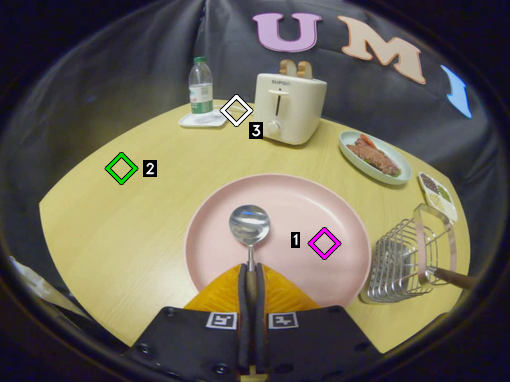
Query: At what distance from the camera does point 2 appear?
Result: 305 mm, roughly.
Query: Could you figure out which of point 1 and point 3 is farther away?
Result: Point 3, it's more distant.
